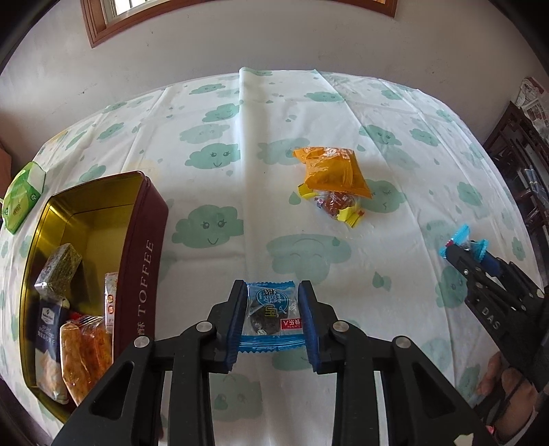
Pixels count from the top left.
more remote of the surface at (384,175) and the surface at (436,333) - The surface at (384,175).
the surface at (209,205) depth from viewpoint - 19.2 centimetres.
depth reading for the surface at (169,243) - 17.5 centimetres.
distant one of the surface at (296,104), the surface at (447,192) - The surface at (296,104).
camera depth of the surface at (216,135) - 24.2 centimetres.
